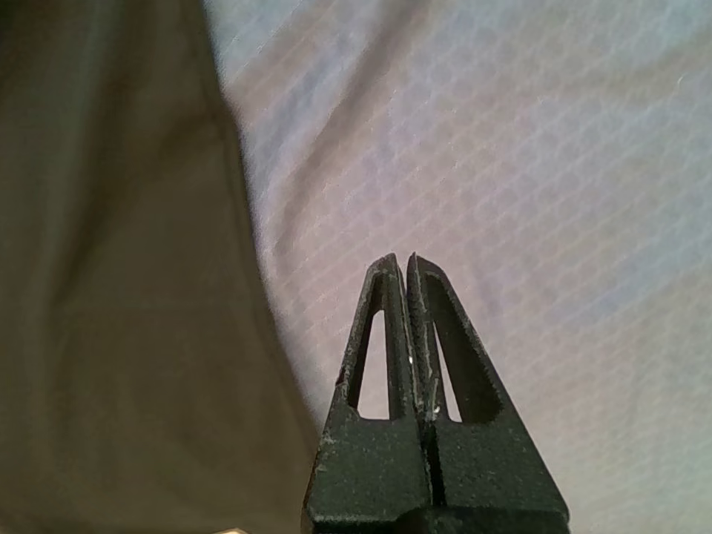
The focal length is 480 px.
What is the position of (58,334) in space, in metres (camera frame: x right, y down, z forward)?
(-0.144, 0.033, 0.232)

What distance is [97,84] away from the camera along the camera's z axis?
176mm

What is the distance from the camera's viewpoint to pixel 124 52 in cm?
17.0

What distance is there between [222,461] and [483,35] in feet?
0.790

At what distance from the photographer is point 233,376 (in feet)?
0.771

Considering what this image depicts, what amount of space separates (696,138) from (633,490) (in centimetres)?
16.9

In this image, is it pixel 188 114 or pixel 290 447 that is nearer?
pixel 188 114

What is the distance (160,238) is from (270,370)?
7.9 centimetres

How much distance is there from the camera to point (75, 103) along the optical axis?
0.182 meters

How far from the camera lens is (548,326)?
19.9 centimetres

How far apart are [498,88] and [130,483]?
0.288 metres

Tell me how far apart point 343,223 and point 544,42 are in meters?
0.095

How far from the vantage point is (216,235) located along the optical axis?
0.199 m

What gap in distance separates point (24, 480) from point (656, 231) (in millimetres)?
370

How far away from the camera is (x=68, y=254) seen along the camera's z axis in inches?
8.17

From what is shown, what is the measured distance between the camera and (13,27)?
0.168 metres

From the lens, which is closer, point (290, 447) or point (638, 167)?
point (638, 167)

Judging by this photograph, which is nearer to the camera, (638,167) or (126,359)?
(638,167)

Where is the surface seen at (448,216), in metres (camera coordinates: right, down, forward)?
(0.036, -0.020, 0.188)

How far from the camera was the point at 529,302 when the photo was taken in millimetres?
196

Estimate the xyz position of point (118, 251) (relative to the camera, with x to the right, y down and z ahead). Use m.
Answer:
(-0.103, -0.006, 0.207)
